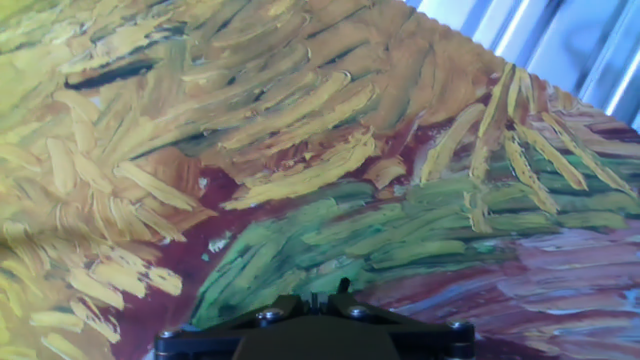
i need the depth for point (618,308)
Depth: 11.2 inches.
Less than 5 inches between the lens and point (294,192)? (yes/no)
No.
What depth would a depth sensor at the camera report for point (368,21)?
Roughly 11.5 inches from the viewpoint.
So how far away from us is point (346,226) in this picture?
Roughly 11.4 inches.
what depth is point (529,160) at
Around 11.4 inches.
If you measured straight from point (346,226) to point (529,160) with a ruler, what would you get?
Around 4.9 inches.
